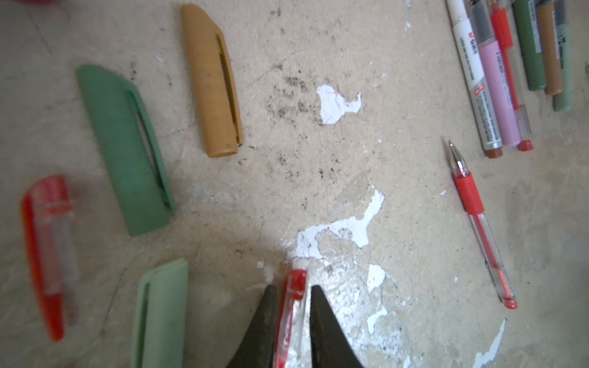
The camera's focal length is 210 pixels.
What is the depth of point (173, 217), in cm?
8.6
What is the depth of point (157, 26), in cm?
8.7
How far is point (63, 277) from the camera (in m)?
0.072
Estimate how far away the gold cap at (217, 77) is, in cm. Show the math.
Real span: about 1.8 cm
Edges: (191, 82), (233, 75)
Apparent span = sqrt((233 - 191)^2 + (82 - 75)^2) = 43 px
Depth = focal length * real span / apparent span = 210 * 1.8 / 43 = 8.8 cm
